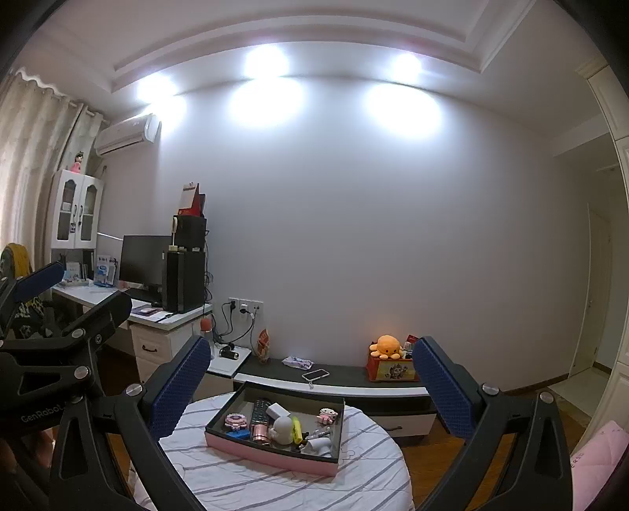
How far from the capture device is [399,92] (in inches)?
54.84

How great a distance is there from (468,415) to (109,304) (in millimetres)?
170

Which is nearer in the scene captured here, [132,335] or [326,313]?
[132,335]

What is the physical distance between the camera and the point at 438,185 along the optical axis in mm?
1414

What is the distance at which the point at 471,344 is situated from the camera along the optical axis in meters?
1.445

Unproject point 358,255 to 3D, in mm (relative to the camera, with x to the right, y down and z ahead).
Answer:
(303, -86, 1482)

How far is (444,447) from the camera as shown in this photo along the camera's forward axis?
102.5 cm

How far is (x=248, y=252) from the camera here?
1.535 metres

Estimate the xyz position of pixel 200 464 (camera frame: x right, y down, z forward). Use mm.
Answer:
(-213, 378, 320)

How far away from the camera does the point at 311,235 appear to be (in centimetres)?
149.7

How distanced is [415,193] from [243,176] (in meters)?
1.151

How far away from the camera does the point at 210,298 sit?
1575mm

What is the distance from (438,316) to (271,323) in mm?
1123

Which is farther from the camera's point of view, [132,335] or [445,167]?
[445,167]

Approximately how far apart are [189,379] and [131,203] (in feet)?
7.231

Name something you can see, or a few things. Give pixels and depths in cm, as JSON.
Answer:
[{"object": "low dark bench", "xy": [346, 377], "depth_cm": 134.7}, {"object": "phone", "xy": [315, 374], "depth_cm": 137.1}, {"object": "orange plush", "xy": [387, 346], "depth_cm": 129.9}, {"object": "white desk", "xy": [171, 321], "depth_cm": 108.7}]

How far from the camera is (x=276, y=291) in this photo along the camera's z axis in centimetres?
153.3

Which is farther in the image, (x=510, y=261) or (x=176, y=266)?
(x=510, y=261)
